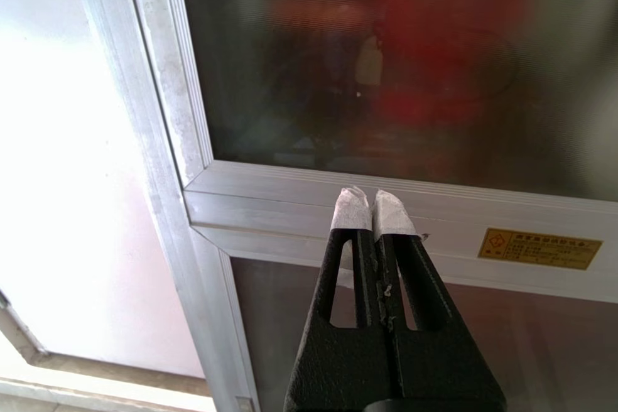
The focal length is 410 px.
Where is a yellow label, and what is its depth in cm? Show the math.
Pixel: (539, 247)
Endpoints: (482, 242), (595, 255)
Size in the image = √((595 - 482)² + (255 - 242)²) = 114 px
Physical size ≈ 9.0 cm
Distance from the camera = focal length × physical size / size in the image = 410 × 9.0 / 114 = 32.4 cm
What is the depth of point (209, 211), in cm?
34.7
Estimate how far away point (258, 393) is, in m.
0.53
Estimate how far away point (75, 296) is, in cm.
85.6
